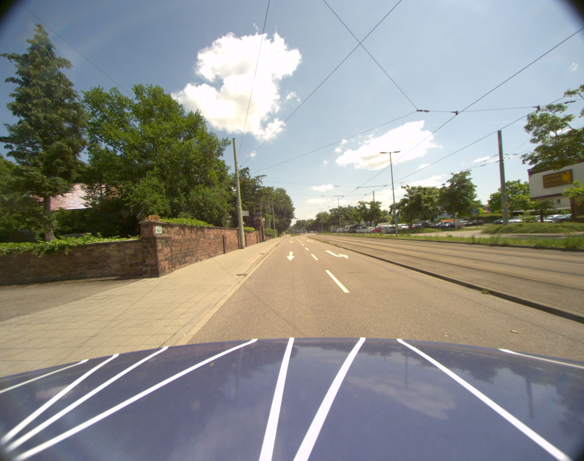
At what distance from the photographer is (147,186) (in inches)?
747

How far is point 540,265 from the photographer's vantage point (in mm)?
6850

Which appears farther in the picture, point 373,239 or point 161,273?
point 373,239

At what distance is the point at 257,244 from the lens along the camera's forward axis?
2844 cm

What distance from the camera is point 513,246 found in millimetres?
10492

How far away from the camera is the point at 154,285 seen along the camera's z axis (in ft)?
23.6

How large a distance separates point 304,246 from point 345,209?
60364mm

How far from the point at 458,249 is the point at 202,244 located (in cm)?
1452

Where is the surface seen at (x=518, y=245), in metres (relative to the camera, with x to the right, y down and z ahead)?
(11.30, 0.73, 10.43)

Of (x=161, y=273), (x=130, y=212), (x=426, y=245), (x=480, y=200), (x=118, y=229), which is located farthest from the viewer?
(x=480, y=200)

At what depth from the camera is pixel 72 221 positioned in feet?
88.3

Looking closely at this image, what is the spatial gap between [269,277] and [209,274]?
270 cm

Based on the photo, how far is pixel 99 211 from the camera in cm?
2208

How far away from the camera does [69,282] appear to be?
8058 millimetres

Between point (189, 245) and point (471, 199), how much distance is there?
1697 inches

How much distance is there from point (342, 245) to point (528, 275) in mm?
14902

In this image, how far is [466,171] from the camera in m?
34.9

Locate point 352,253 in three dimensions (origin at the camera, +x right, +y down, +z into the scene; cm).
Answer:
(412, 154, 1427)

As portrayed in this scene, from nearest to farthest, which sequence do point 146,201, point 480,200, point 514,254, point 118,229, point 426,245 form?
point 514,254 → point 426,245 → point 146,201 → point 118,229 → point 480,200

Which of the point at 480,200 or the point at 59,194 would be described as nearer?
the point at 59,194

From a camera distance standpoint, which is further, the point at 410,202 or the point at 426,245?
the point at 410,202

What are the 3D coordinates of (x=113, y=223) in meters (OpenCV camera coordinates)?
(-19.65, -0.76, 23.24)

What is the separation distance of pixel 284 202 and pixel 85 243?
65.3 meters
